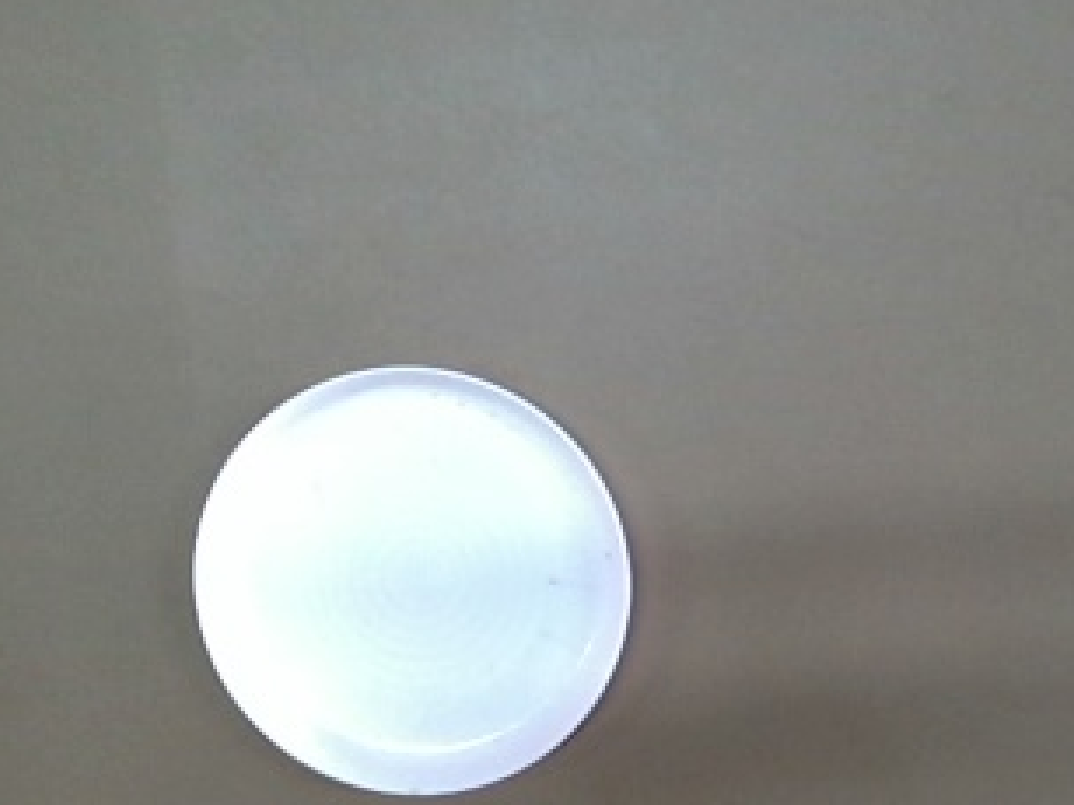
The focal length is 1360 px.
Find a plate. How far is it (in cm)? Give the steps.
Pixel: (407, 544)
Edge pixels: (194, 581), (631, 581)
Span in pixels = 631 - 194 = 437 px
Actual span ~ 18.6 cm
Depth = focal length * actual span / span in pixels = 1360 * 18.6 / 437 = 57.9 cm
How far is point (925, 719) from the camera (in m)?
0.59
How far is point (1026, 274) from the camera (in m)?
0.56
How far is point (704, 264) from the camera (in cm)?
56.3
